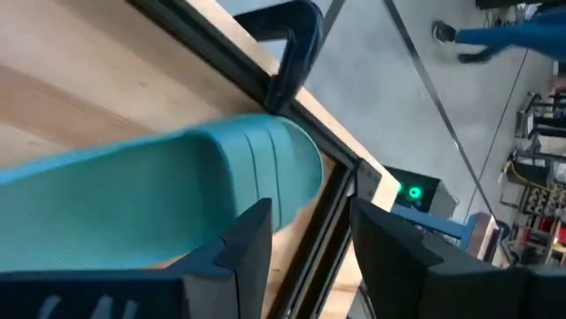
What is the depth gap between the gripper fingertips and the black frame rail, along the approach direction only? 18.6 cm
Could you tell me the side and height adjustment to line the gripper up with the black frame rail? right by 3.1 cm / down by 16.0 cm
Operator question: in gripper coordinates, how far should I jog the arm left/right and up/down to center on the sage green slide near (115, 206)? left by 12.8 cm / down by 4.2 cm
